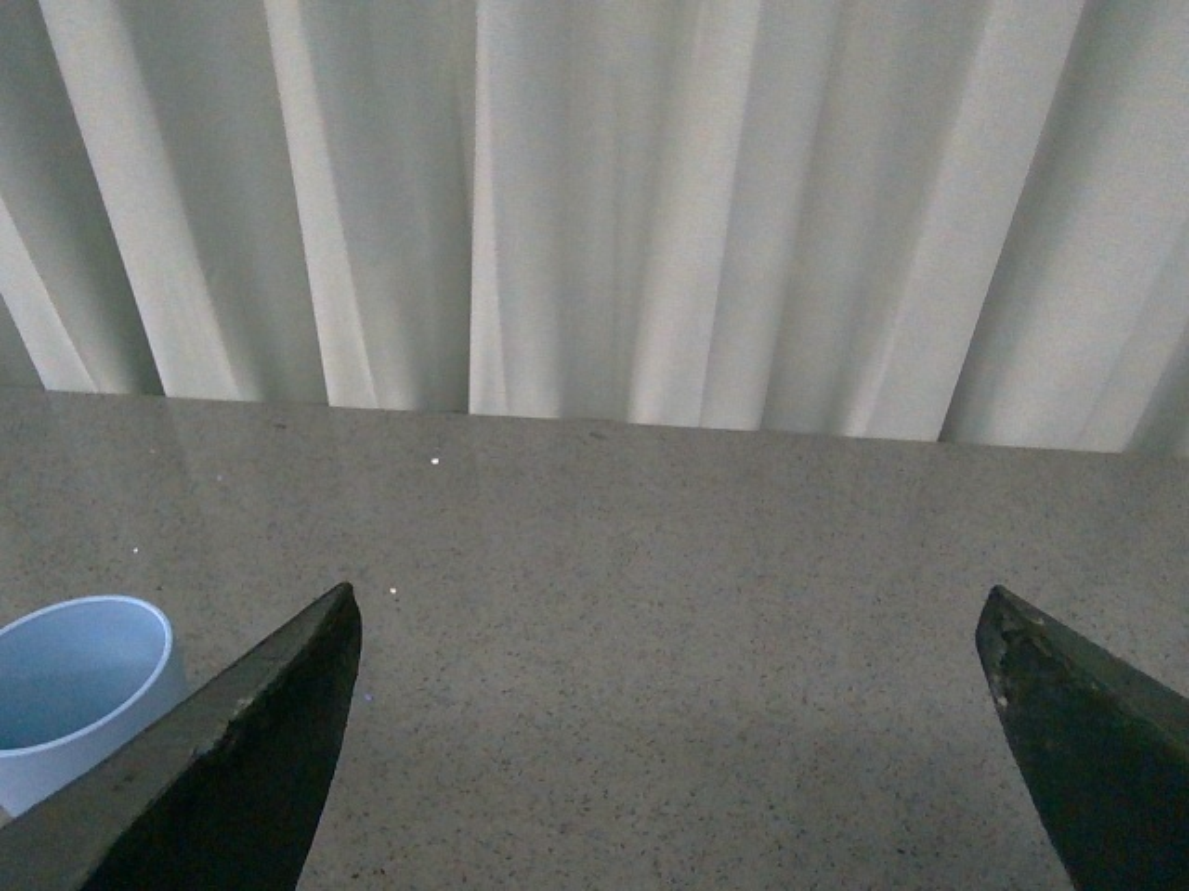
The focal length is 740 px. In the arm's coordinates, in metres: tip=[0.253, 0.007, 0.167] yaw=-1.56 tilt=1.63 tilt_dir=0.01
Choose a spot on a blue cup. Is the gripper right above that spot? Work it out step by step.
Blue cup: pixel (75, 676)
Where the gripper would land: below the picture
Error right in the picture ≈ -0.240 m
Error up in the picture ≈ 0.174 m
Picture right, in the arm's axes = (cos(yaw), sin(yaw)) = (cos(-1.56), sin(-1.56)) = (0.011, -1.000)
Picture up, in the arm's axes = (-sin(yaw), cos(yaw)) = (1.000, 0.011)
Move = error right × picture right + error up × picture up = -0.240 × (0.011, -1.000) + 0.174 × (1.000, 0.011) = (0.171, 0.242) m
New position = tip + move = (0.253, 0.007) + (0.171, 0.242) = (0.424, 0.249) m
Distance to move = √(0.171² + 0.242²) = 0.296 m
Lined up (within 0.02 m)? 0.296 ≥ 0.02, so no
